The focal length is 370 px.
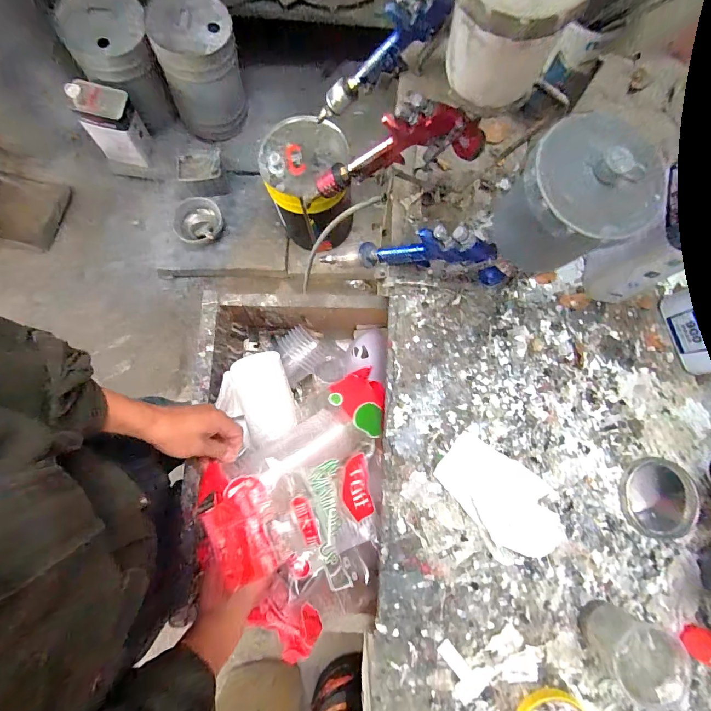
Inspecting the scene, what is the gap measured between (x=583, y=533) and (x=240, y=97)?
167.7cm

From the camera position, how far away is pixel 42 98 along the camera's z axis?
125.7 cm

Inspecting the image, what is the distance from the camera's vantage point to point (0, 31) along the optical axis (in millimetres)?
1138

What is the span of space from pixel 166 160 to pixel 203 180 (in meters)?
0.292

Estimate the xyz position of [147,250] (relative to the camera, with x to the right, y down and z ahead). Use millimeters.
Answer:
(-835, -420, 1468)

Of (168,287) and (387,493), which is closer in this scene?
(387,493)

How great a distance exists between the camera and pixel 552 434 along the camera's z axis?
18.75 inches

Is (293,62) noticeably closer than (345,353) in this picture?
No

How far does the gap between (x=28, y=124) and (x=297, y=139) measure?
3.351 ft

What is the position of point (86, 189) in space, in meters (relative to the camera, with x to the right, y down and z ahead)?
(-1.138, -0.703, 1.549)

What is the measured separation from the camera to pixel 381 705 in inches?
17.04

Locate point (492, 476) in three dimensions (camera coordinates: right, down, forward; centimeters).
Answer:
(17.3, 15.3, 46.3)

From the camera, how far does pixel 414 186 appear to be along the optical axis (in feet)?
1.780

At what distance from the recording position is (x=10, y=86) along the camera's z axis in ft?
4.012

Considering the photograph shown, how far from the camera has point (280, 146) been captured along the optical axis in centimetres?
109.3

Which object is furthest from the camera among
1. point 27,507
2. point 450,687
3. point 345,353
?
point 345,353

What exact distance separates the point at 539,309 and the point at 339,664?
1194 millimetres

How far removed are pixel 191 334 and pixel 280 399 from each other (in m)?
1.022

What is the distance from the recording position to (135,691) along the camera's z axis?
333 millimetres

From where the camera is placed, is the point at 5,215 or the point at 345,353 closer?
the point at 345,353

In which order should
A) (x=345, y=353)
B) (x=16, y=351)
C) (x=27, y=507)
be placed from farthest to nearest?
1. (x=345, y=353)
2. (x=16, y=351)
3. (x=27, y=507)

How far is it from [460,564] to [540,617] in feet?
0.356

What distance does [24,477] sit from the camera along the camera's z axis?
0.226 m
